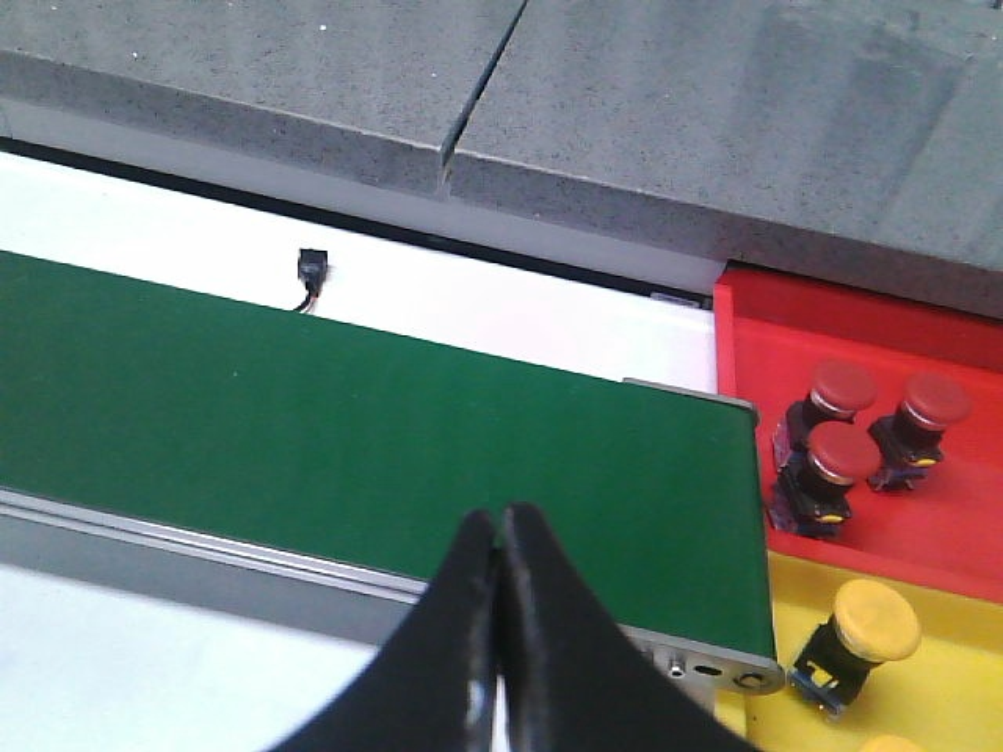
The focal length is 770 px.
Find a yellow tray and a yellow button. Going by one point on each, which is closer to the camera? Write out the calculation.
Yellow tray: at (937, 697), depth ≈ 40.2 cm
Yellow button: at (875, 619), depth ≈ 34.4 cm
Compare the depths: 34.4 < 40.2
Answer: yellow button
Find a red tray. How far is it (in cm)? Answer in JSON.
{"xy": [934, 536], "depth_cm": 47.5}
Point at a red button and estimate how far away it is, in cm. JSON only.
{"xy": [840, 447], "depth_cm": 41.5}
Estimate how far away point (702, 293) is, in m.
0.608
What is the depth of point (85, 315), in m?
0.423
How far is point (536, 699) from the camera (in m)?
0.069
